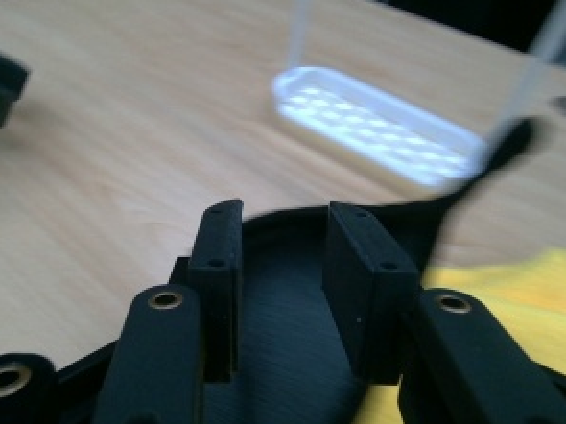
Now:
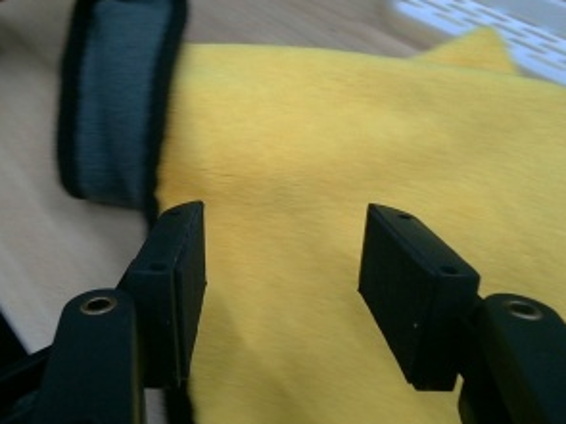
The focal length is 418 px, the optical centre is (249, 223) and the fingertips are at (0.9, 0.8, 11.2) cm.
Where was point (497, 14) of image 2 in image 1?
[366, 112]
